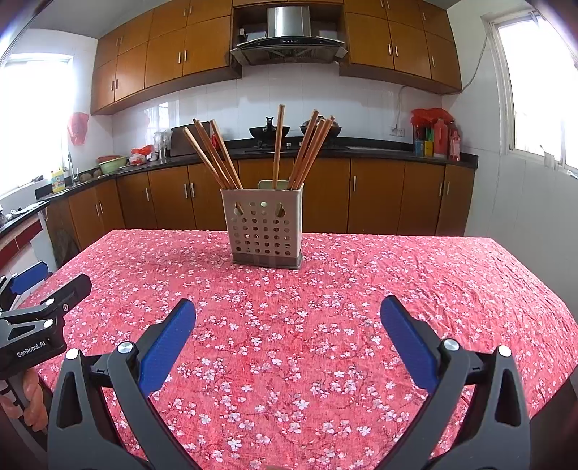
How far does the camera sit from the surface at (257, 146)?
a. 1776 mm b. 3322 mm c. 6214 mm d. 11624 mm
a
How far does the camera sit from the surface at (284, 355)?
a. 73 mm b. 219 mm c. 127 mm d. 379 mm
b
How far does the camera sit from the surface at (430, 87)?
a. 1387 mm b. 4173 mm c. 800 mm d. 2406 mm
a
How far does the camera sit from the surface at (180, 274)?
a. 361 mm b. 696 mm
a
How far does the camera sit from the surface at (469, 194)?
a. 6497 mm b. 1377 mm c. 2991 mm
b
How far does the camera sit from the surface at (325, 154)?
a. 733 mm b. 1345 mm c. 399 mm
b
